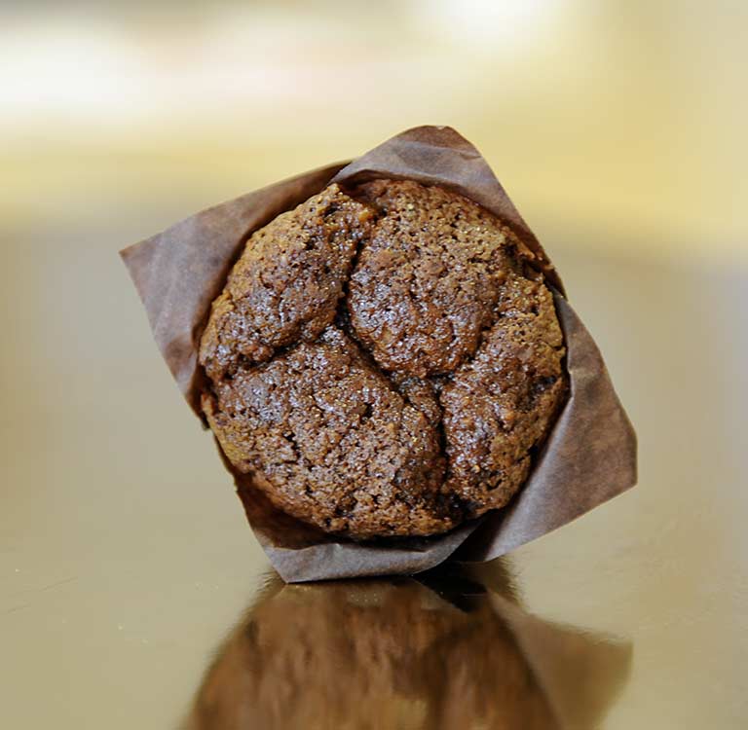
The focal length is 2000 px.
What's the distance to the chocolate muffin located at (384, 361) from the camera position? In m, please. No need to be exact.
Roughly 0.38 m.

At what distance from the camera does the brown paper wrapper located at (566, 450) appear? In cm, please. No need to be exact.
38 cm.

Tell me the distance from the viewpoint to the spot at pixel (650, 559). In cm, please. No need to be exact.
40 cm, roughly.

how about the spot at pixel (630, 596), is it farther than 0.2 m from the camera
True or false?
True

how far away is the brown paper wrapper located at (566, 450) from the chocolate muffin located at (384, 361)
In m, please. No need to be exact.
Approximately 0.04 m.

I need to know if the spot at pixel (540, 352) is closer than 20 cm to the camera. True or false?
False

